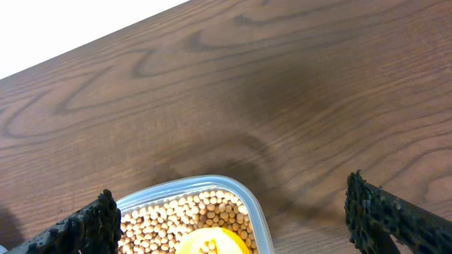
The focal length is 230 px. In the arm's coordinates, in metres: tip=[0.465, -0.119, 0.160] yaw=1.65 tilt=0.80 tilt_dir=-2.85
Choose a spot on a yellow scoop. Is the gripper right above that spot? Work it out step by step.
Yellow scoop: at (217, 239)
Where the gripper would land: (249, 210)
Offset right in the picture: about -0.026 m
Offset up in the picture: about -0.021 m
Picture right, in the arm's axes = (cos(yaw), sin(yaw)) = (cos(1.65), sin(1.65)) = (-0.079, 0.997)
Picture up, in the arm's axes = (-sin(yaw), cos(yaw)) = (-0.997, -0.079)
Move = offset right * picture right + offset up * picture up = -0.026 * (-0.079, 0.997) + (-0.021) * (-0.997, -0.079) = (0.023, -0.024) m
New position = tip + move = (0.465, -0.119) + (0.023, -0.024) = (0.488, -0.143) m
Length of the move = sqrt(0.023^2 + (-0.024)^2) = 0.033 m
Lined up (within 0.02 m)? 0.033 >= 0.02, so no
